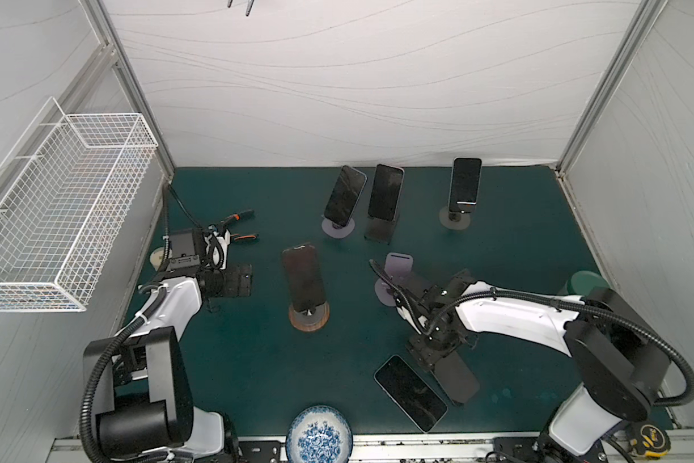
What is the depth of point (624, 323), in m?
0.449
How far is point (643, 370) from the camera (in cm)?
46.9
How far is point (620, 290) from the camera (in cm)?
104.2
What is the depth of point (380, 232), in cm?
109.7
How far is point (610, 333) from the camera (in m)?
0.525
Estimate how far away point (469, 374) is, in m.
0.841
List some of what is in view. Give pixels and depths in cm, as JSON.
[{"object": "black phone", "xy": [464, 185], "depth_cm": 102.0}, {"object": "black phone", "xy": [350, 186], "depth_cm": 101.3}, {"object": "black phone", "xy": [393, 374], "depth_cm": 84.9}, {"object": "yellow black tape measure", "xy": [652, 441], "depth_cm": 75.1}, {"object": "black stand", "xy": [380, 230], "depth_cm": 111.1}, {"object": "black phone", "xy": [385, 196], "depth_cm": 104.0}]
